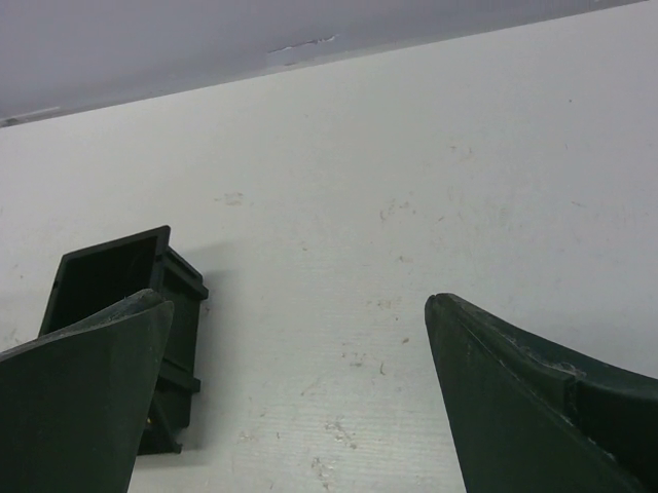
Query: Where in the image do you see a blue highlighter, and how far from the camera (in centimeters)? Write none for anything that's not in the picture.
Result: none
Query: camera to the desk at <489, 154> distance pls
I need it in centimeters. Write none for anything that's not in the picture.
Result: 41.7 cm
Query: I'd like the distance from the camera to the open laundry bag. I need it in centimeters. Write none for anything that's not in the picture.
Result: none
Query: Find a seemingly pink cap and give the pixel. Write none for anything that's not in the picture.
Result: none
Query: Find the distance between point <49, 154> and the camera. I need it in centimeters.
Result: 66.5 cm
Query: How far is the bin from me, looking through this camera (centimeters)? Write none for anything that's not in the picture.
Result: 42.4 cm
Query: Estimate how far from the lens point <28, 230> is. I need it in centimeters.
Result: 57.9 cm
